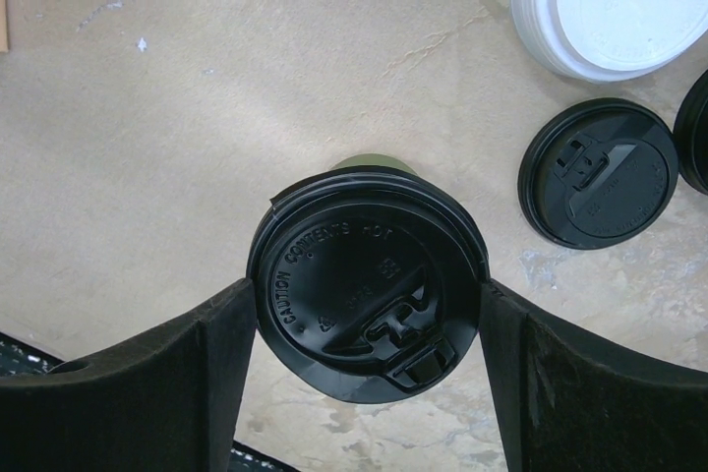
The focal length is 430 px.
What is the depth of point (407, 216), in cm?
13.6
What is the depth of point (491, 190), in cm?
25.9
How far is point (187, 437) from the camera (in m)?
0.090
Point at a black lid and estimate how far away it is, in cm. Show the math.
Location: (597, 179)
Edges: (575, 106), (618, 242)
Apparent span = sqrt((618 - 575)^2 + (242 - 106)^2) = 143 px
Actual span: about 8.5 cm
Distance from the camera = focal length * actual span / apparent span = 430 * 8.5 / 143 = 25.6 cm
